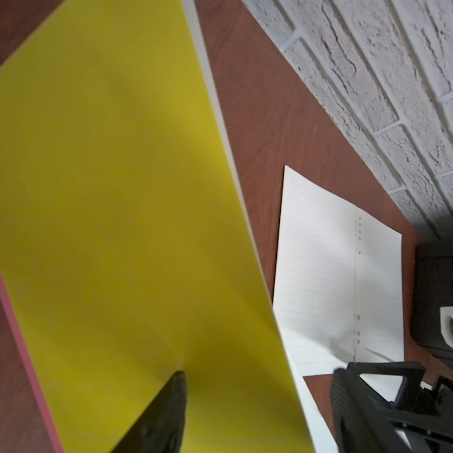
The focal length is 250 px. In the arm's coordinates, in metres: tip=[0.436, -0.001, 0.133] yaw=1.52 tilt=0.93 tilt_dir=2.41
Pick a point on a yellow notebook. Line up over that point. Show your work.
Yellow notebook: at (110, 204)
Going straight down, the gripper lands at: (263, 376)
Offset right in the picture ≈ -0.051 m
Offset up in the picture ≈ 0.058 m
Picture right, in the arm's axes = (cos(yaw), sin(yaw)) = (cos(1.52), sin(1.52)) = (0.051, 0.999)
Picture up, in the arm's axes = (-sin(yaw), cos(yaw)) = (-0.999, 0.051)
Move = offset right × picture right + offset up × picture up = -0.051 × (0.051, 0.999) + 0.058 × (-0.999, 0.051) = (-0.061, -0.048) m
Target = tip + move = (0.436, -0.001) + (-0.061, -0.048) = (0.375, -0.049) m
Distance to move = √((-0.061)² + (-0.048)²) = 0.078 m
Already lined up (within 0.02 m)? 0.078 ≥ 0.02, so no
